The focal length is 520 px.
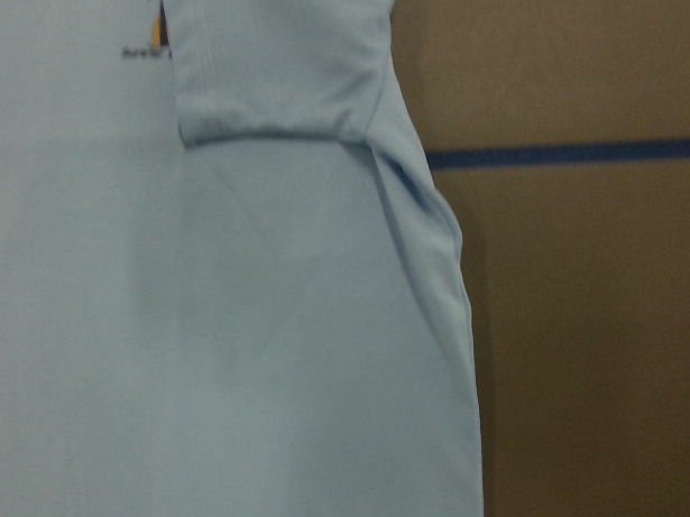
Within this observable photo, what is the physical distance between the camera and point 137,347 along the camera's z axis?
0.836 ft

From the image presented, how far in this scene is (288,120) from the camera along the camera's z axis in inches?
10.05

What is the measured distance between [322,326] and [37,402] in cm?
14.8

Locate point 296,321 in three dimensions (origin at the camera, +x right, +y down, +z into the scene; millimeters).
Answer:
(-23, 30, 246)

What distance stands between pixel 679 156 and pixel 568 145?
4.8 cm

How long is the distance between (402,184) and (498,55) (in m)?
0.079

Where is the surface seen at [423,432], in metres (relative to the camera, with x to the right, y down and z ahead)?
(0.035, 0.078, 0.235)

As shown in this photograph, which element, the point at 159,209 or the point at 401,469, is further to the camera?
the point at 159,209

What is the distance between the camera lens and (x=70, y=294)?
26.2 centimetres

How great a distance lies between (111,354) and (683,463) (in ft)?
0.868

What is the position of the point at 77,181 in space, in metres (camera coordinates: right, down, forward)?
(-0.139, -0.040, 0.269)

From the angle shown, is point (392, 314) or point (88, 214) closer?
point (392, 314)

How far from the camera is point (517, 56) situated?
0.250 m

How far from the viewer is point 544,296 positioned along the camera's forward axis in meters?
0.236

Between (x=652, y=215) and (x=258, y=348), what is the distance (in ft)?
0.621

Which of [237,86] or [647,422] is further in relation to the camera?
[237,86]

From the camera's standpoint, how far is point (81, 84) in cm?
27.5

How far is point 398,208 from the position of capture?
24.7cm

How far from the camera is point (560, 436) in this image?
0.749 feet

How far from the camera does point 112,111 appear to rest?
0.890 feet

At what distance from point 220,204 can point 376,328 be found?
0.098 meters
